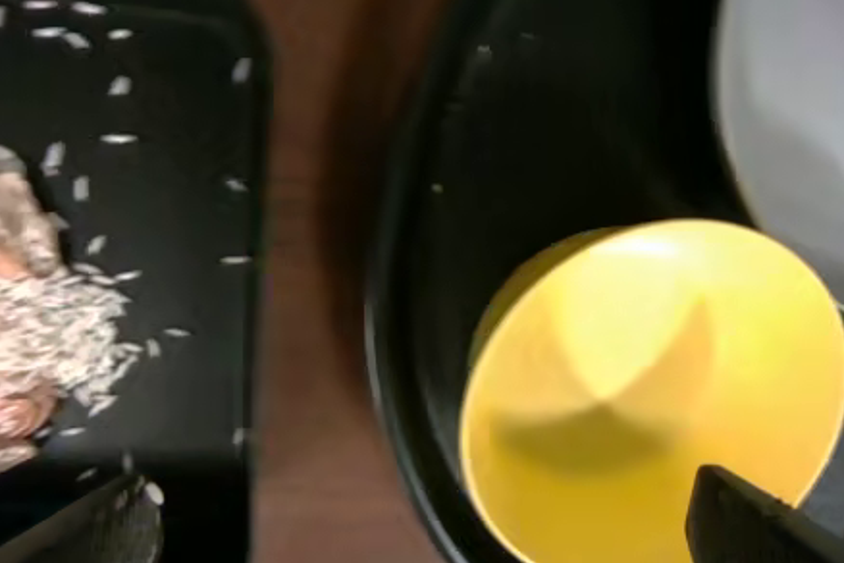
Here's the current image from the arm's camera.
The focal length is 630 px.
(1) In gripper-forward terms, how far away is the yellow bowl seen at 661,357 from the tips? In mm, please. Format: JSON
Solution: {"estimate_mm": 121}
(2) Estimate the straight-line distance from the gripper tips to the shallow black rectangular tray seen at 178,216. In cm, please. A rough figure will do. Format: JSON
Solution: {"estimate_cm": 14}
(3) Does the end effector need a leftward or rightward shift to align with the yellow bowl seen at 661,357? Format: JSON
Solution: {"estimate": "right"}
